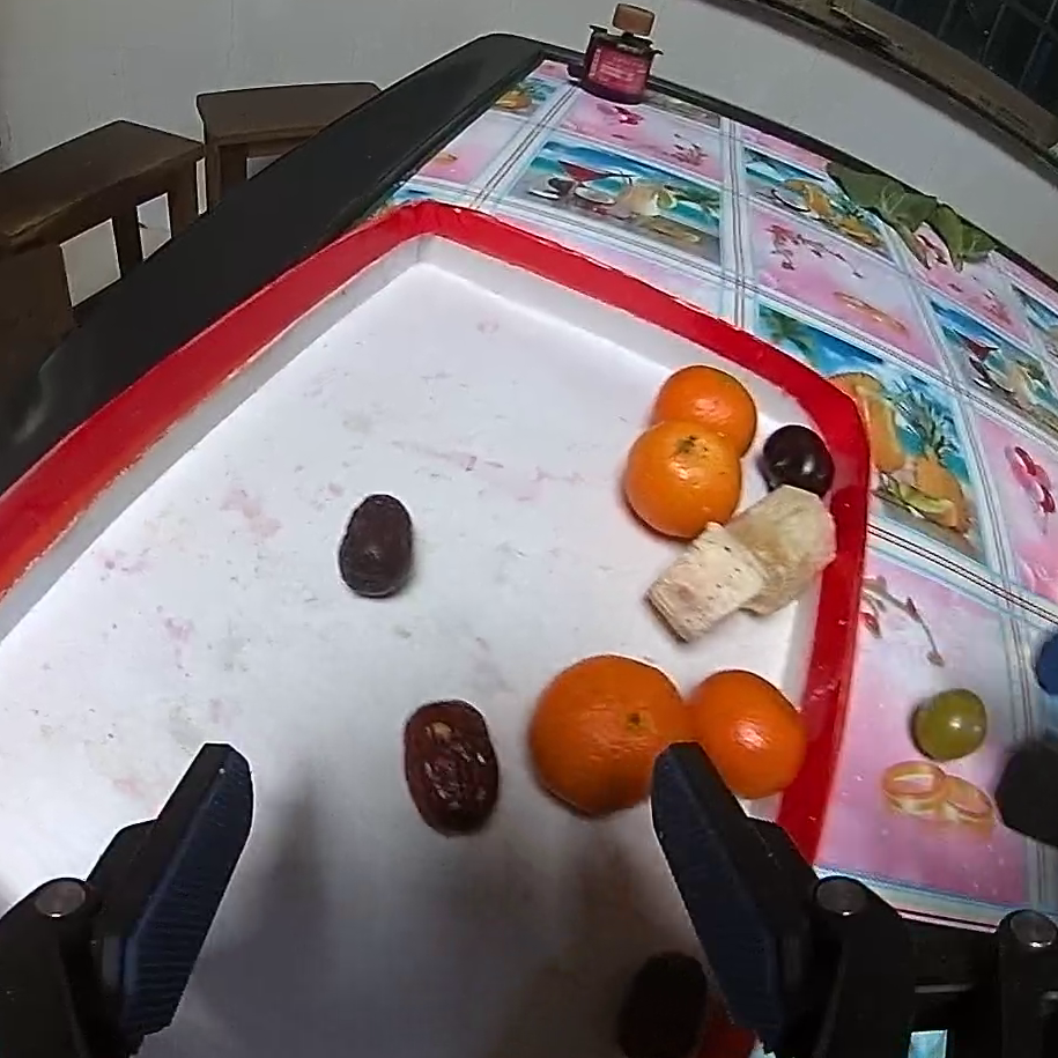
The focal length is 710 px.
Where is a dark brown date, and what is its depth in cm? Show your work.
Position in the image: (450, 761)
Edge pixels: (441, 702), (460, 833)
Apparent span = √((460 − 441)² + (833 − 702)²) = 132 px
Actual span ≈ 2.9 cm
Depth = focal length × actual span / apparent span = 710 × 2.9 / 132 = 15.6 cm
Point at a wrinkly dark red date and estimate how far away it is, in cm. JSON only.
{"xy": [661, 1012], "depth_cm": 12.4}
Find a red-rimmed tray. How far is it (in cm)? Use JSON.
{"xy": [385, 1043], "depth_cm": 12.5}
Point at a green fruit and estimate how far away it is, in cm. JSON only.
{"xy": [951, 725], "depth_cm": 18.0}
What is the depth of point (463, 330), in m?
0.266
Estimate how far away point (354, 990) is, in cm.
13.1
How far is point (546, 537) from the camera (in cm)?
20.9
